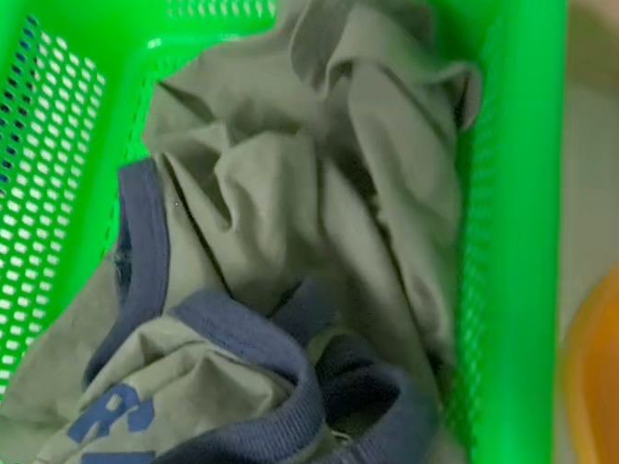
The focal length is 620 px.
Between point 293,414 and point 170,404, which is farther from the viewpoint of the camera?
point 170,404

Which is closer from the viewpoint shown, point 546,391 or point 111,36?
point 546,391

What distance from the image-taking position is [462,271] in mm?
267

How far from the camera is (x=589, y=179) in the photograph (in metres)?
0.315

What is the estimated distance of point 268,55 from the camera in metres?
0.330

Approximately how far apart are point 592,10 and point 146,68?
0.754 ft

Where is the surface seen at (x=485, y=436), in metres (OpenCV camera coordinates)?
(0.048, 0.055, 0.212)

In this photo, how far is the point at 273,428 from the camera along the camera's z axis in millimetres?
200

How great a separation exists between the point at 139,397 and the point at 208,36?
21.9 centimetres

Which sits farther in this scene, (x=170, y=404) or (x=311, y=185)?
(x=311, y=185)

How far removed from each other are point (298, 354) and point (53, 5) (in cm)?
22.6

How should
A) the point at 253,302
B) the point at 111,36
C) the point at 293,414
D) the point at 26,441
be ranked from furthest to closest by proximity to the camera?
the point at 111,36, the point at 26,441, the point at 253,302, the point at 293,414

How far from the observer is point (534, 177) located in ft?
0.730

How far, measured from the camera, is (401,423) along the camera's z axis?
0.664ft

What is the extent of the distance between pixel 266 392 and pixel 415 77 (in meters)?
0.132

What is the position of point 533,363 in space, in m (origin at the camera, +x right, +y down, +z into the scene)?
(0.061, 0.034, 0.209)

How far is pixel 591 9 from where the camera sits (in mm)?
278

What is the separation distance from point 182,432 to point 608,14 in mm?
224

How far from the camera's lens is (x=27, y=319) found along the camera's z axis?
31.7 centimetres

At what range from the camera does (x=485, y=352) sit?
21.9 cm

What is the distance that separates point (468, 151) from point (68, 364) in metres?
0.212

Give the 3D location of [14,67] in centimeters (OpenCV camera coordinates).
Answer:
(-15.5, -8.1, 29.3)

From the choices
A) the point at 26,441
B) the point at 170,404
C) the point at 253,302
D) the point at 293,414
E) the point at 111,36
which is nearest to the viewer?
the point at 293,414
